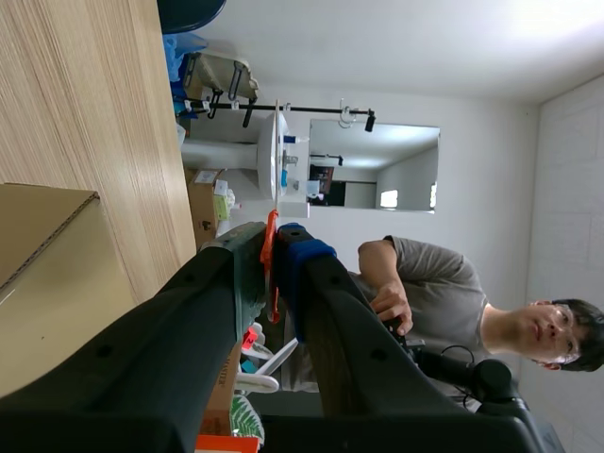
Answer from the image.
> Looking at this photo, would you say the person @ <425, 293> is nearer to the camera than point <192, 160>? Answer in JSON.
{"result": true}
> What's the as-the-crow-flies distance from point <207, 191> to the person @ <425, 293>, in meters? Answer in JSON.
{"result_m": 1.41}
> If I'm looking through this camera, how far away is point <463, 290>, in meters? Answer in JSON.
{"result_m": 1.00}
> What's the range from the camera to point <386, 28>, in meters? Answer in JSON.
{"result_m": 1.66}
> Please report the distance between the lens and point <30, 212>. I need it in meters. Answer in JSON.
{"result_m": 0.13}
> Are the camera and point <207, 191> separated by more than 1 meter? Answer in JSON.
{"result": true}
